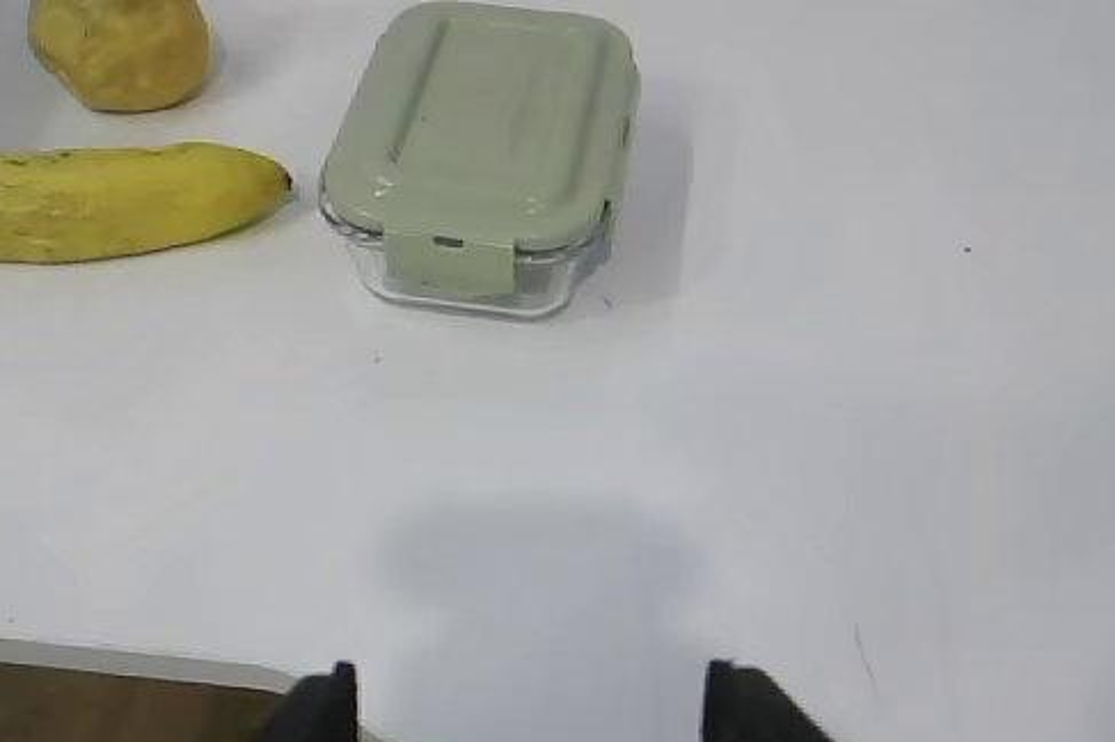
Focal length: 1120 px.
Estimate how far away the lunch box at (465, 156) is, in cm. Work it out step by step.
Actual span ≈ 10.3 cm
Opposite edges: (335, 140), (624, 176)
Apparent span = √((624 − 335)² + (176 − 140)²) = 291 px
Distance = focal length × actual span ÷ apparent span = 1120 × 10.3 ÷ 291 = 39.6 cm
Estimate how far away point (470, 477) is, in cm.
38.7
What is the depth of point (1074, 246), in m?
0.462
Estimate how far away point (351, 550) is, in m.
0.369
